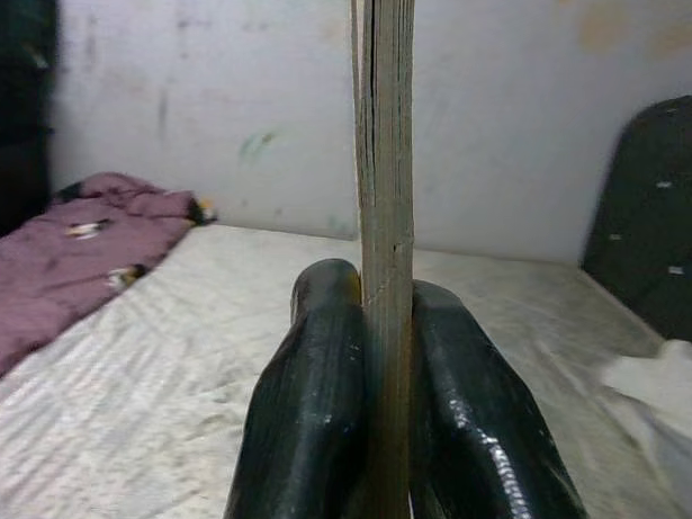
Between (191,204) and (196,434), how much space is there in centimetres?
95.0

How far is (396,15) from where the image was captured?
7.6 cm

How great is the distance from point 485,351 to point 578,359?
1036 mm

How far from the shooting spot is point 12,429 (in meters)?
0.64

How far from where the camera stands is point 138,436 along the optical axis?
2.125ft

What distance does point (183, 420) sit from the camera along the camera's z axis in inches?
26.94

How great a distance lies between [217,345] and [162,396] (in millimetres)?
166

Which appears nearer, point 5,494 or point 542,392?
point 5,494

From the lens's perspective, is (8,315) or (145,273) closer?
(8,315)

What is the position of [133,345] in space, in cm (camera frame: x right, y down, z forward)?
(-39.8, 16.0, 85.1)

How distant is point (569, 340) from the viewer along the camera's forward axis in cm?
104.3

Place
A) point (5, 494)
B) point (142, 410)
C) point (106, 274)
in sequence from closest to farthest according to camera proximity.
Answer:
1. point (5, 494)
2. point (142, 410)
3. point (106, 274)

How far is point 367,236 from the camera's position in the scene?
79 mm

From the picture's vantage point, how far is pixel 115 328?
898 mm

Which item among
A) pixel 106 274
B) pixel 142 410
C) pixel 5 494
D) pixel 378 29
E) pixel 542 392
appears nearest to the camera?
pixel 378 29

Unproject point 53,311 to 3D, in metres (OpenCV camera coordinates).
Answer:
(-0.569, 0.101, 0.882)

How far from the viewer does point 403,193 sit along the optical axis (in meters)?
0.08

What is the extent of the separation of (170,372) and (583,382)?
77.8cm

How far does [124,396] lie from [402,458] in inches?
29.92

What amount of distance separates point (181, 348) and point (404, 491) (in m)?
0.85

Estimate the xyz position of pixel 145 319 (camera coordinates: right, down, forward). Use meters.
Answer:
(-0.414, 0.123, 0.939)

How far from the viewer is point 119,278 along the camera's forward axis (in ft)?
3.45
